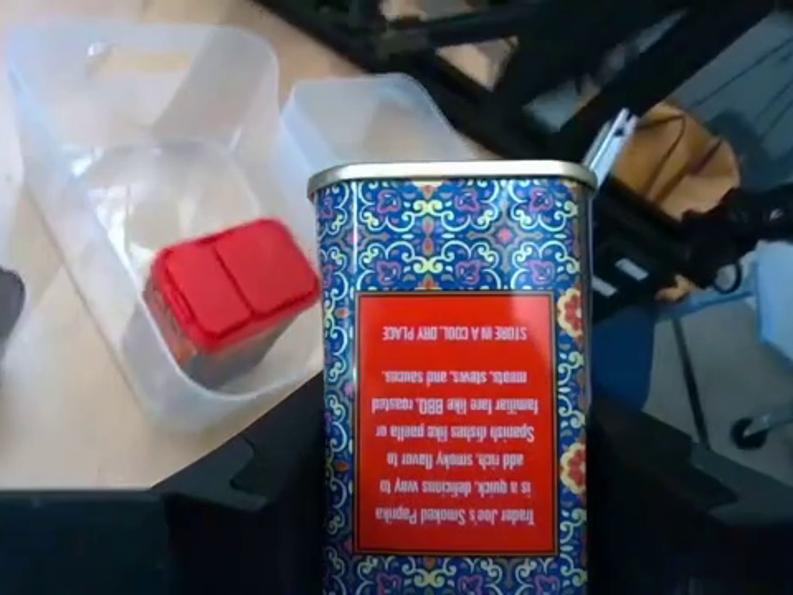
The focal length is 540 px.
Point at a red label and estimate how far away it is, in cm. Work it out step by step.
Position in the image: (458, 471)
Opposite edges: (455, 295), (455, 552)
Size in the image = 552 - 295 = 257 px
True size ~ 3.7 cm
Depth = focal length * true size / size in the image = 540 * 3.7 / 257 = 7.8 cm
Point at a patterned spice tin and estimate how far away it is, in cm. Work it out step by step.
Position in the image: (453, 238)
Opposite edges: (326, 377), (587, 377)
Size in the image = 587 - 326 = 261 px
True size ~ 3.9 cm
Depth = focal length * true size / size in the image = 540 * 3.9 / 261 = 8.1 cm
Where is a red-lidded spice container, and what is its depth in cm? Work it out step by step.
Position in the image: (233, 283)
Opposite edges: (160, 332), (307, 259)
Size in the image = sqrt((307 - 160)**2 + (332 - 259)**2) = 164 px
True size ~ 7.1 cm
Depth = focal length * true size / size in the image = 540 * 7.1 / 164 = 23.4 cm
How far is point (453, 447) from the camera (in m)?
0.078
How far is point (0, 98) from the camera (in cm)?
30.1
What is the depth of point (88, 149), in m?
0.314
